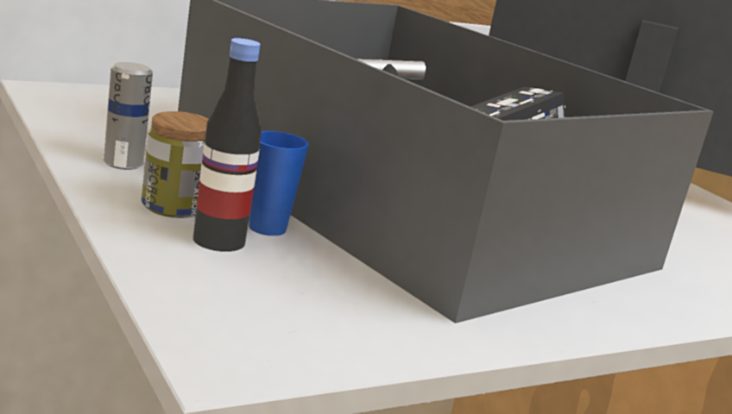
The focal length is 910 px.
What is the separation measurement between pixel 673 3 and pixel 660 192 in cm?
43.5

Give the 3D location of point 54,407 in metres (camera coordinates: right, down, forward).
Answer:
(-0.605, 0.390, 1.762)

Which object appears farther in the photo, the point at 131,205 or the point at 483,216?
the point at 131,205

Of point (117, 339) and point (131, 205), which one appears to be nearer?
point (131, 205)

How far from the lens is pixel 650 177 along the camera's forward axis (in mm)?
1092

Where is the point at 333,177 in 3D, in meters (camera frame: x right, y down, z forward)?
(-0.038, -0.035, 1.076)

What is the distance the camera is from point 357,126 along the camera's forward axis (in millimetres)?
1034

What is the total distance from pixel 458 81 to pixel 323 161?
43.1 cm

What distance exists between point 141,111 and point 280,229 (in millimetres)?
259

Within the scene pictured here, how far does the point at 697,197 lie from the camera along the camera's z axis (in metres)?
1.566

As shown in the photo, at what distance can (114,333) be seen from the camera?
1761mm

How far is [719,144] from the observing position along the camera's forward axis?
1449 mm

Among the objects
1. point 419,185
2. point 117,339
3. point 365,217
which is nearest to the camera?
point 419,185

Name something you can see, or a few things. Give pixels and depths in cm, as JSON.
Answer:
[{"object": "jar", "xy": [173, 164], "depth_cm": 104.4}, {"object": "cup", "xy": [276, 181], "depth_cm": 104.4}, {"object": "bottle", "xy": [230, 156], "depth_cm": 96.9}, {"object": "can", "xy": [127, 115], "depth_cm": 116.3}]

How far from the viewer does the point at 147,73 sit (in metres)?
1.159

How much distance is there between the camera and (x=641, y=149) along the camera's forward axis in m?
1.055

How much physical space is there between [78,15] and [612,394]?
48.94 inches

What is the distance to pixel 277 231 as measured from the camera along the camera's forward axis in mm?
1076
